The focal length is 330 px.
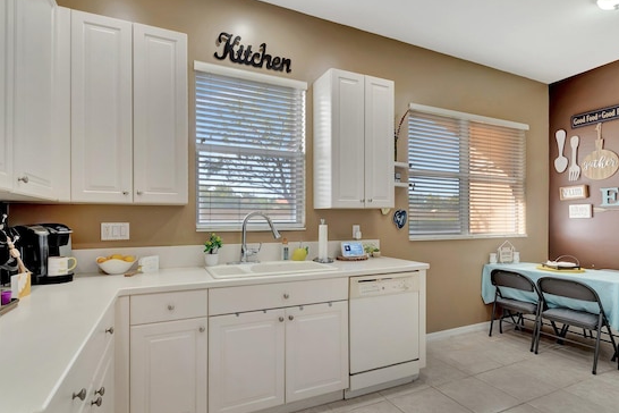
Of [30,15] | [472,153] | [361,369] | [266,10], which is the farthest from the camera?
[472,153]

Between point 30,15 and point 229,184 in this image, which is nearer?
point 30,15

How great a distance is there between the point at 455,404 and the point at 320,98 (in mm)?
2527

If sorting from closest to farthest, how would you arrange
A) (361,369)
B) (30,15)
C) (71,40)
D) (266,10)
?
(30,15) < (71,40) < (361,369) < (266,10)

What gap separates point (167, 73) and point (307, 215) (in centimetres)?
150

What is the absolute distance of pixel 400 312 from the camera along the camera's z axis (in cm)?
249

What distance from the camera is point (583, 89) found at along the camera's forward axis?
411 centimetres

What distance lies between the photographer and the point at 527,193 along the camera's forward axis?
165 inches

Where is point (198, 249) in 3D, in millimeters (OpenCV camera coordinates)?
(-824, 318, 2433)

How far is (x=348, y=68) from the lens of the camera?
121 inches

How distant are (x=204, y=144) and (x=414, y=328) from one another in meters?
2.15

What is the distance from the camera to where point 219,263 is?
8.13ft

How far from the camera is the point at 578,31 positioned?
3.20 metres

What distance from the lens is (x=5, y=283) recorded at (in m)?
1.58

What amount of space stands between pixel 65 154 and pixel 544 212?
16.8 ft

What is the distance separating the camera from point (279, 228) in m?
2.74

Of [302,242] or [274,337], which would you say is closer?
[274,337]

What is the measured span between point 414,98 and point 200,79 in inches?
83.6

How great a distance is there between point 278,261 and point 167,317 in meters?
1.03

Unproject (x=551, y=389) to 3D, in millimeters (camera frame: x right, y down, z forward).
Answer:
(1822, 1382, 2487)

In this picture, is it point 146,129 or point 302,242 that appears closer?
point 146,129

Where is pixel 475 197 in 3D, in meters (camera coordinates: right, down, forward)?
(1.91, -0.09, 3.82)

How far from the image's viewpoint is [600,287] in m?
2.84
